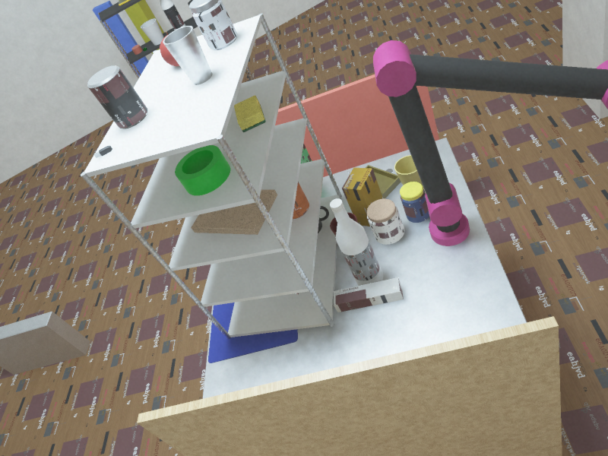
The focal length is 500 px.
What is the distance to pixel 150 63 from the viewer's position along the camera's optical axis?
4.182ft

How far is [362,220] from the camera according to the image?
1.506 metres

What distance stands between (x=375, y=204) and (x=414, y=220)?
0.128 metres

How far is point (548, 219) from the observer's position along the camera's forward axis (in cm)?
218.7

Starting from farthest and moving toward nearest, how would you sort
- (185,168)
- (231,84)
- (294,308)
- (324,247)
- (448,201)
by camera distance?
(324,247)
(294,308)
(448,201)
(185,168)
(231,84)

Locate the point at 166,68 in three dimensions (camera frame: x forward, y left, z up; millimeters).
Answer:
(1212, 332, 387)

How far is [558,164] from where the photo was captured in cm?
237.2

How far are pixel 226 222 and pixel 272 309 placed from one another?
0.336m

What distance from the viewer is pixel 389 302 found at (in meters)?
1.305

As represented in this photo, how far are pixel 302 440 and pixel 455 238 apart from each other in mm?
641

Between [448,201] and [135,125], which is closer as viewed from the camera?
[135,125]

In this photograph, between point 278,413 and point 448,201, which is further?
point 448,201

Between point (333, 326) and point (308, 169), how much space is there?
19.36 inches

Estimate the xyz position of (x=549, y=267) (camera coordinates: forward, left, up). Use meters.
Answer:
(2.030, -0.997, -0.159)

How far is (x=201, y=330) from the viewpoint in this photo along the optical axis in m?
2.488

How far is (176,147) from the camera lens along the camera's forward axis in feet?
3.036

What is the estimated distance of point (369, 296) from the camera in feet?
4.246

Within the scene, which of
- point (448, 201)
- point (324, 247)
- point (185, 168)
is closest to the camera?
point (185, 168)

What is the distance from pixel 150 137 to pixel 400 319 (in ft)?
2.407

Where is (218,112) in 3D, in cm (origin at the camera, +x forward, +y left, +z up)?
(96.0, 16.4, 22.2)

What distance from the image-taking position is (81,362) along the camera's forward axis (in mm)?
2639

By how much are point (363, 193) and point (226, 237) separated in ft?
1.412

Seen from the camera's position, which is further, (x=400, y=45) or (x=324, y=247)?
(x=324, y=247)
